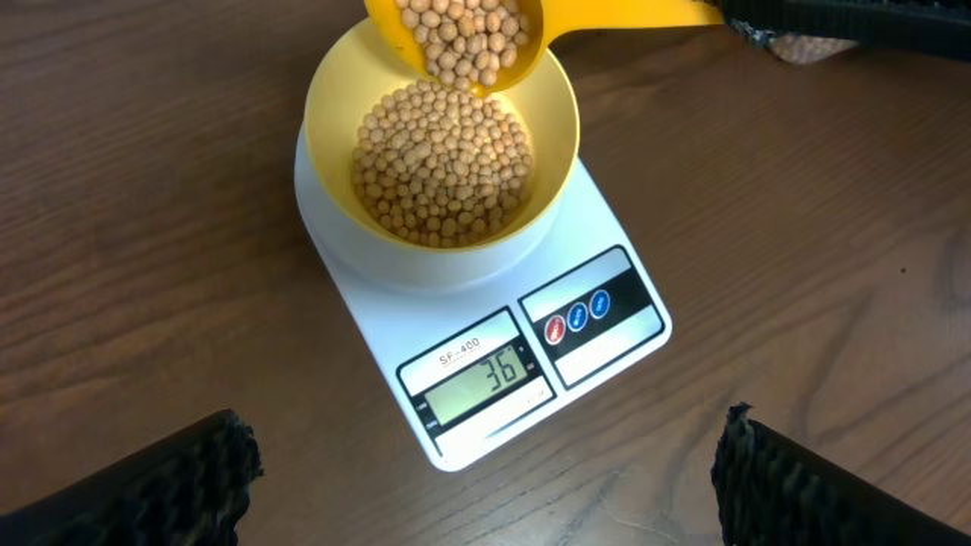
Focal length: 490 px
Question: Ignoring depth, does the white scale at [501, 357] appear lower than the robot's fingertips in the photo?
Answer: No.

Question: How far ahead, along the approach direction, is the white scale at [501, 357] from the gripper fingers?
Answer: 142 millimeters.

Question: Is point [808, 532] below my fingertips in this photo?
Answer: Yes.

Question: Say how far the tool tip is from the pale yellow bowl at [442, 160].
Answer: 179 millimeters.

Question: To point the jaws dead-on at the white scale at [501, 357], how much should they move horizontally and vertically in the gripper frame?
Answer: Right 7 millimeters / down 81 millimeters.

